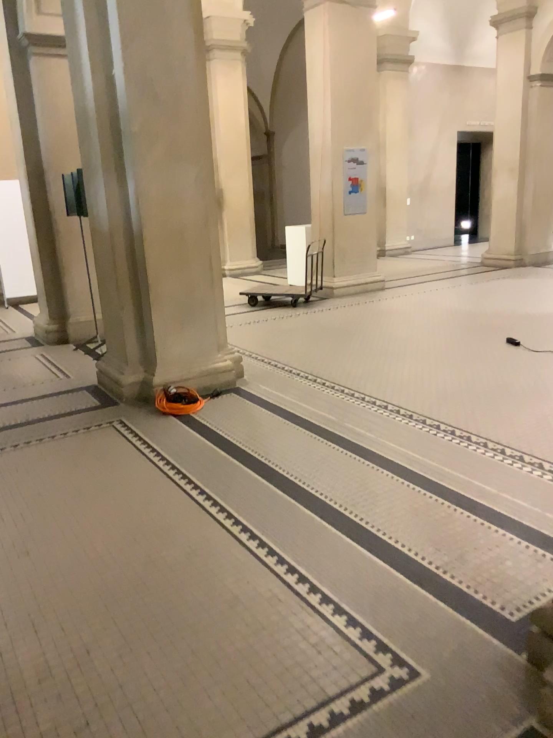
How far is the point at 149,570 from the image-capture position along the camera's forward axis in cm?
262

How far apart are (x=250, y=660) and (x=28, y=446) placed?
2519 millimetres

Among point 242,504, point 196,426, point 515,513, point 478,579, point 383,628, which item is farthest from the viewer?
point 196,426

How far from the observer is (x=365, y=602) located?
7.66ft

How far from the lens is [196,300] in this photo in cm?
493

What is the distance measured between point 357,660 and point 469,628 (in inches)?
17.0

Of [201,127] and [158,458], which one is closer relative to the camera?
[158,458]

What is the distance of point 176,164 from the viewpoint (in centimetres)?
459

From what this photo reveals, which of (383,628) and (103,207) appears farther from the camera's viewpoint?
(103,207)

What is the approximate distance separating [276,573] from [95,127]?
136 inches

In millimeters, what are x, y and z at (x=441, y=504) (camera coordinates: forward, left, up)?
(3031, -817, -709)

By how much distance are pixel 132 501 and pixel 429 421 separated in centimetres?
204

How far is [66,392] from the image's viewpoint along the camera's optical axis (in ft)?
16.4

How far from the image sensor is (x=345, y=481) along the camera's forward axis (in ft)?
11.0

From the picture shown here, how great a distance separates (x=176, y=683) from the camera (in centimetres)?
200

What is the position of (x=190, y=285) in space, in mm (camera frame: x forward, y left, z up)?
(4871, 677, 599)

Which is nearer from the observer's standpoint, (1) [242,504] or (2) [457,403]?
(1) [242,504]

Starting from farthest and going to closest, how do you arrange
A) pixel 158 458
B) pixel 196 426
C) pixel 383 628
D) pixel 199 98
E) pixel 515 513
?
pixel 199 98
pixel 196 426
pixel 158 458
pixel 515 513
pixel 383 628

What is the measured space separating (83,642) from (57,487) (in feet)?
4.51

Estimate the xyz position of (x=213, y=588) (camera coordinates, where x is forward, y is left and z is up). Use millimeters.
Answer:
(2482, 251, -919)

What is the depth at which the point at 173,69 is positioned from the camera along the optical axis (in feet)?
14.5

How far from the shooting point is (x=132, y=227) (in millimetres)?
4594

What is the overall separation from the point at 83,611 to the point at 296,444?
182 cm
